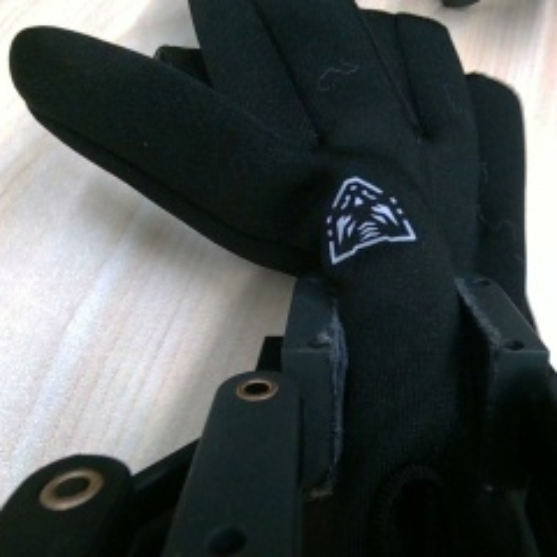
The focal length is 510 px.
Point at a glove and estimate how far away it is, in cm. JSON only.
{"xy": [316, 140], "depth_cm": 11.0}
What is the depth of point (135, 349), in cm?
11.3
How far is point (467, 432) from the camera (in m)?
0.082
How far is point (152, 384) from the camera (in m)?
0.111
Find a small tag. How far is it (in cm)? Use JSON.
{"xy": [367, 219], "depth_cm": 9.3}
